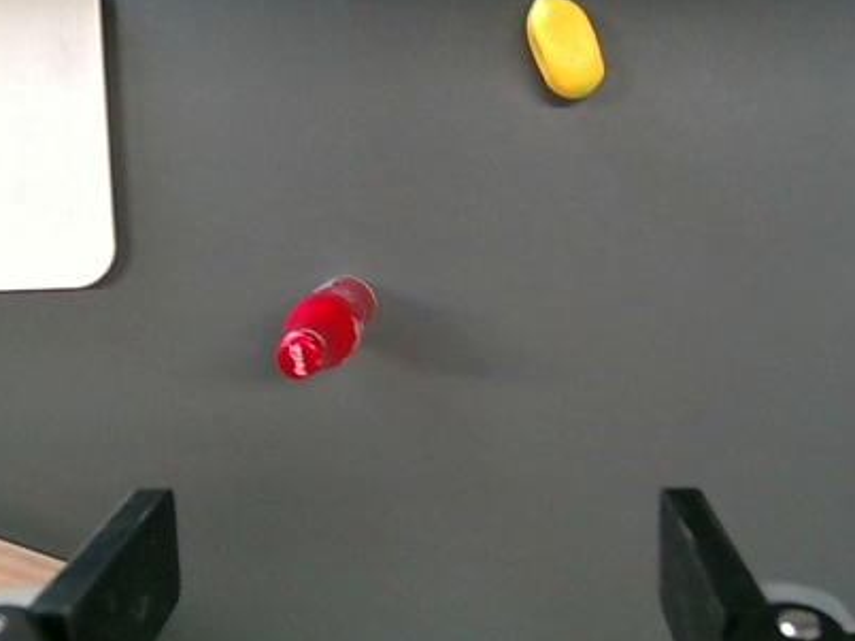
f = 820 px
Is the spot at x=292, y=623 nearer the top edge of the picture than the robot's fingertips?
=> no
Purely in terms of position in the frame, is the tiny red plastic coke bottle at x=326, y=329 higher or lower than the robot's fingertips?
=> higher
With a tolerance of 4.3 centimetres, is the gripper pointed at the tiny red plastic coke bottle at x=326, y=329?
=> no
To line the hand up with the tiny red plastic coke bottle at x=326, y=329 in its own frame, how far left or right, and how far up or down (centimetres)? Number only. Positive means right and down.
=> [-8.0, 6.6]
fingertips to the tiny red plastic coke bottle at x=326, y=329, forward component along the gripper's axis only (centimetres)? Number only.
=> 38.0
